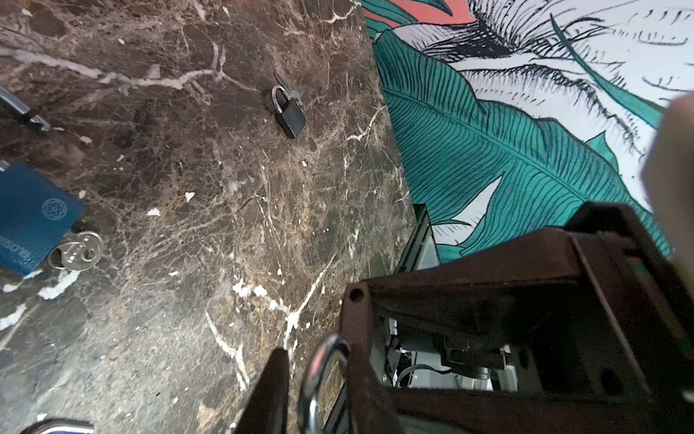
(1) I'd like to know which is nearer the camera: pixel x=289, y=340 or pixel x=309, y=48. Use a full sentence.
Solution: Of pixel x=289, y=340 and pixel x=309, y=48, the one in front from the camera's view is pixel x=289, y=340.
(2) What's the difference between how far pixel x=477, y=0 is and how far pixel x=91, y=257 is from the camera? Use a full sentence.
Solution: The range offset of pixel x=477, y=0 beyond pixel x=91, y=257 is 15.0in.
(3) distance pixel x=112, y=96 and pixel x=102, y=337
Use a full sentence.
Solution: The vector from pixel x=112, y=96 to pixel x=102, y=337 has a length of 5.1in.
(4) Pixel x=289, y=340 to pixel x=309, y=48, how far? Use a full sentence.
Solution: The direct distance between pixel x=289, y=340 and pixel x=309, y=48 works out to 12.3in.
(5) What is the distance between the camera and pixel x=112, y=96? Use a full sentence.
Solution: Seen from the camera, pixel x=112, y=96 lies at a depth of 6.7in.
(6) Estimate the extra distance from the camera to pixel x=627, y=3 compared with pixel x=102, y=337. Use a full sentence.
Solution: Pixel x=627, y=3 sits deeper in the scene than pixel x=102, y=337, by 12.3in.
